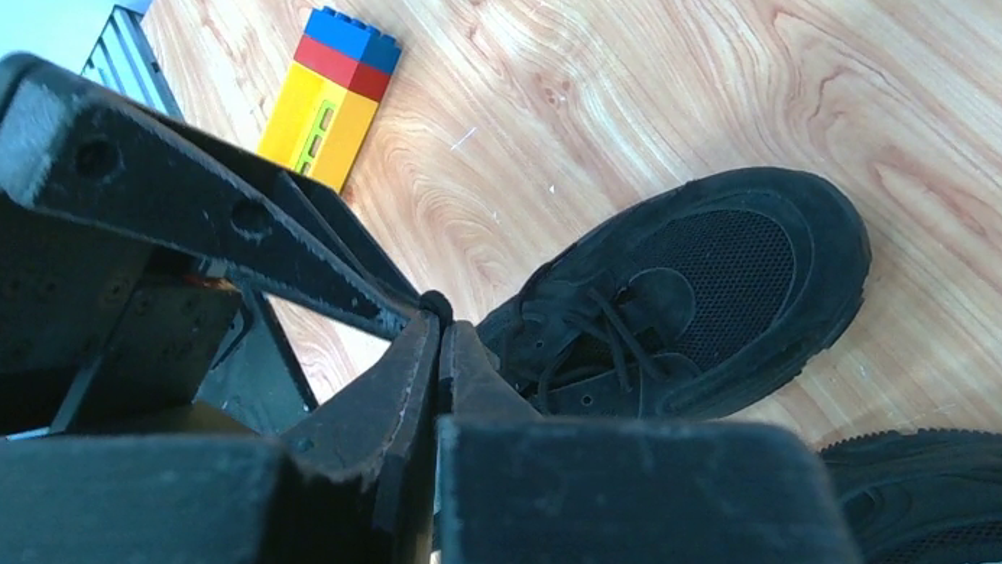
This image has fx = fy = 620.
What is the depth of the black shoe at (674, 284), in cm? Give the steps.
Physical size ≈ 9.5 cm
Edges: (630, 208), (745, 406)
Size in the image = sqrt((745 - 630)^2 + (406 - 208)^2) = 229 px
Distance from the camera = focal length * physical size / size in the image = 620 * 9.5 / 229 = 25.7 cm
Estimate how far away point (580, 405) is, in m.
0.243
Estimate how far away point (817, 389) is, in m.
0.272
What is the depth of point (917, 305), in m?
0.253
